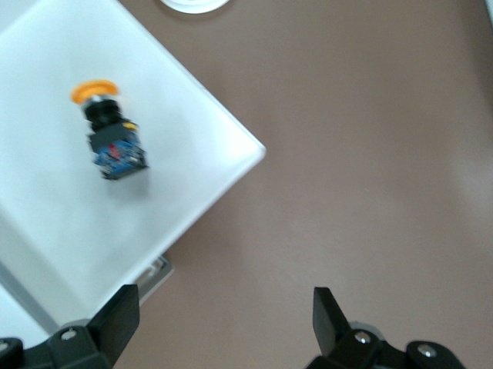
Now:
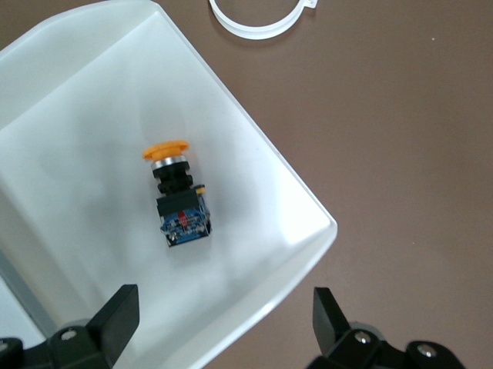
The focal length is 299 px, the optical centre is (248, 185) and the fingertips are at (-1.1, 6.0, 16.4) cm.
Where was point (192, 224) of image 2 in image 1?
[124, 156]
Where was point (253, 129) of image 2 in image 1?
[180, 71]
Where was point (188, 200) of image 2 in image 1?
[117, 133]
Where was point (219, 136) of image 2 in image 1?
[148, 80]
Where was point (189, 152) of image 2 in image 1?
[121, 97]
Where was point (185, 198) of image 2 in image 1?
[114, 132]
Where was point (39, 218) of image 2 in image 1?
out of view
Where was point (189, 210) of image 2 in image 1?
[118, 142]
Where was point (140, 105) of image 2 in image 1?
[69, 55]
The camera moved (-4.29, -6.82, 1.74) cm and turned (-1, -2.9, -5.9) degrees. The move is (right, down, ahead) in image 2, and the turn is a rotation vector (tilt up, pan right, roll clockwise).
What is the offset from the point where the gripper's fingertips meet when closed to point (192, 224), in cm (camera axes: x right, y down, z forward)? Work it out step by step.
Match in image 1: (124, 156)
Lens distortion: small
Corrected for the turn = (124, 156) rotated by (1, 2.9, 5.9) degrees = (145, 140)
Shift in y = 140 - 224 = -84 px
Pixels from centre = 140 - 185 = -45 px
Depth = (focal length * move down - pixels from centre * move ahead) / shift = (299 * (-6.82) - (-45) * 1.74) / (-84) = (-2039.18 - (-78.3)) / (-84) = -1960.88 / (-84) = 23.3 cm
Right of the camera = (x - centre x) * depth / focal length = (192 - 248) * 23.3 / 299 = -4.4 cm
Down from the camera = (y - centre y) * depth / focal length = (224 - 185) * 23.3 / 299 = 3.0 cm
Offset = (right, down, depth) - fingertips = (-4.4, 3.0, 23.3) - (-1.1, 6.0, 16.4) = (-3.3, -3.0, 6.9) cm
Between the fingers? no
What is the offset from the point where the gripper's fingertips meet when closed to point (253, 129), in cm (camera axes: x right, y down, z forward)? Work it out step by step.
Match in image 1: (180, 71)
Lens distortion: small
Corrected for the turn = (180, 71) rotated by (1, 2.9, 5.9) degrees = (208, 60)
Shift in y = 60 - 129 = -69 px
Pixels from centre = 60 - 185 = -125 px
Depth = (focal length * move down - pixels from centre * move ahead) / shift = (299 * (-6.82) - (-125) * 1.74) / (-69) = (-2039.18 - (-217.5)) / (-69) = -1821.68 / (-69) = 26.4 cm
Right of the camera = (x - centre x) * depth / focal length = (253 - 248) * 26.4 / 299 = 0.4 cm
Down from the camera = (y - centre y) * depth / focal length = (129 - 185) * 26.4 / 299 = -4.9 cm
Offset = (right, down, depth) - fingertips = (0.4, -4.9, 26.4) - (-1.1, 6.0, 16.4) = (1.5, -10.9, 10.0) cm
Between the fingers? no
